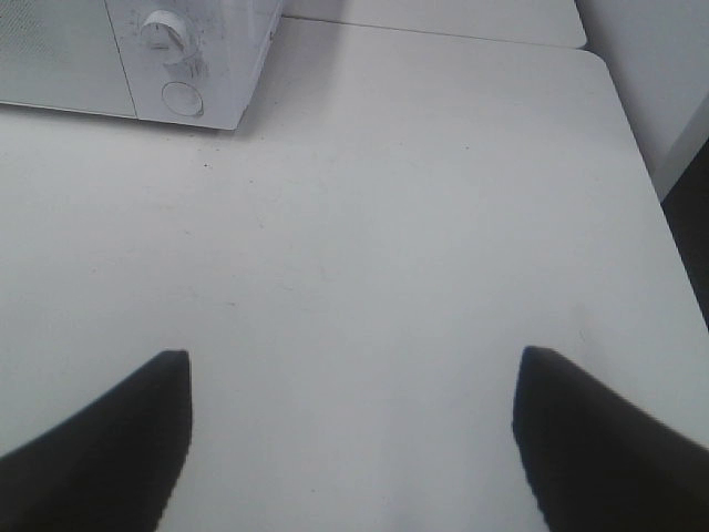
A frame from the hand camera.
Is the spot at pixel (554, 241) less than 33 centimeters out from the lens?
no
Is the spot at pixel (597, 103) less than 40 centimeters out from the lens?
no
Is the spot at pixel (86, 108) less than 30 centimeters out from the lens?
no
Is the spot at pixel (406, 457) less than 20 centimeters out from the lens?
no
